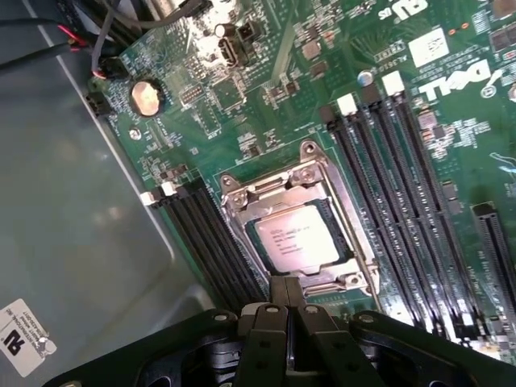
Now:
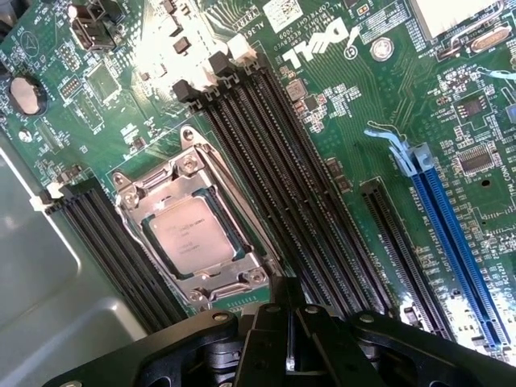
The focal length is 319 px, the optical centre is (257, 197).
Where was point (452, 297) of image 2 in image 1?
out of view
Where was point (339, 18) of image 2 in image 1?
[484, 61]
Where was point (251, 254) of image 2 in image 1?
[353, 259]
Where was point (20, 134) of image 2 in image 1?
[131, 132]
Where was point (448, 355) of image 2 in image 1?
on the gripper
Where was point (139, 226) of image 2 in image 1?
[242, 227]
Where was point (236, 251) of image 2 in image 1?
[339, 256]
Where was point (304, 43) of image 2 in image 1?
[443, 78]
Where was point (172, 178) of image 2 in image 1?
[285, 186]
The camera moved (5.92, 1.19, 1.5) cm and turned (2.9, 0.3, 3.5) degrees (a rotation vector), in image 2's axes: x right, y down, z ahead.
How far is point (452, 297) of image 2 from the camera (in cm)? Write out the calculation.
Same point in image 1: out of view, so can't triangulate
Depth ≈ 14.5 cm
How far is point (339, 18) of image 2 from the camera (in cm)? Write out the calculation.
Same point in image 1: (484, 61)
Lens distortion: small
Without the rotation = (484, 61) rotated by (-2.9, -0.3, -3.5) degrees = (469, 67)
Disparity in x = 469 − 339 = 130 px
Pixels from centre = 469 − 257 = 212 px
Depth = (focal length × move right − pixels from centre × move ahead) / disparity = (319 × 5.92 − 212 × 1.5) / 130 = (1888.48 − 318) / 130 = 1570.48 / 130 = 12.1 cm
